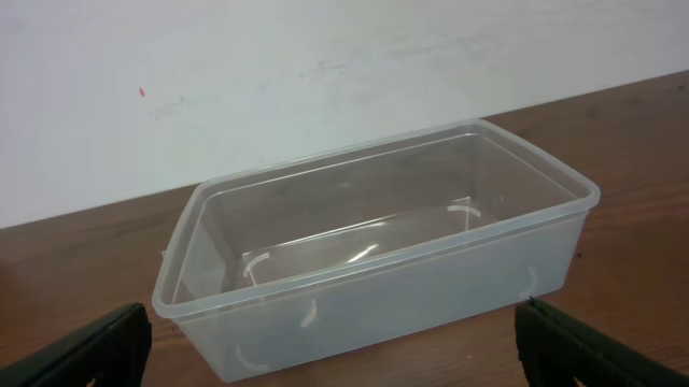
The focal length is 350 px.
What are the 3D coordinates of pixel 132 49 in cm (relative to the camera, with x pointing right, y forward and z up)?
(-31.3, 50.6, 21.1)

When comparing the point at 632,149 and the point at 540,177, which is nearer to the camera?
the point at 540,177

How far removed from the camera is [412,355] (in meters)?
0.266

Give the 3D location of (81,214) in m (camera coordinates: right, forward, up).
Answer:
(-0.450, 0.586, -0.034)

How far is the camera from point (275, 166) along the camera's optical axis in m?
0.383

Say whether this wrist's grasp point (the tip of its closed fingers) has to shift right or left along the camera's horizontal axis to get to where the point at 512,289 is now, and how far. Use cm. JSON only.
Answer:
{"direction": "right", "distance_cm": 13.7}

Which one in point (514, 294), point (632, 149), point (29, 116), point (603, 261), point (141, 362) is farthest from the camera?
point (29, 116)

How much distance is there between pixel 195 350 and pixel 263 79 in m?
0.407

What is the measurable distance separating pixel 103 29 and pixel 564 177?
60.0 cm

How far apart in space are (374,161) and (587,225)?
0.230 metres

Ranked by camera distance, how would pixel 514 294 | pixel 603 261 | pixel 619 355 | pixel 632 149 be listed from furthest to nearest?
pixel 632 149
pixel 603 261
pixel 514 294
pixel 619 355

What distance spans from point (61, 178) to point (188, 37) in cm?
32.5

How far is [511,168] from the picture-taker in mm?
333

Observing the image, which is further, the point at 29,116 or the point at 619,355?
the point at 29,116

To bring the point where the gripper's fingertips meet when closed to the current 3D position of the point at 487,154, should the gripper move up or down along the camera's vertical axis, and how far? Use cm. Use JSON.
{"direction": "up", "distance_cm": 7.7}

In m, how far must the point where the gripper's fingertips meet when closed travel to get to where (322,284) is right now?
0.140

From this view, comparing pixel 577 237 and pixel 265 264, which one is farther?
pixel 265 264

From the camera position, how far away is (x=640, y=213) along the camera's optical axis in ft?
1.175

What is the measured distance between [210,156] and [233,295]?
1.398 ft

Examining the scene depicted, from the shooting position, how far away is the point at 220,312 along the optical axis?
0.226 metres

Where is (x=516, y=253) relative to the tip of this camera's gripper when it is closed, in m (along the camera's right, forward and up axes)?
(0.127, 0.164, -0.010)

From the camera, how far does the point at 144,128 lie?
559mm

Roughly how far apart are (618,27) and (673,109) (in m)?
0.174

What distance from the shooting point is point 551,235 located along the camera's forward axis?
0.257 meters

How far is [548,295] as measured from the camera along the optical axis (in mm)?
293

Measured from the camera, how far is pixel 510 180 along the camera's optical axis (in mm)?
340

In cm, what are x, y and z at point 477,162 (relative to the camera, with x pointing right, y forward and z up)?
(14.8, 39.6, 3.6)
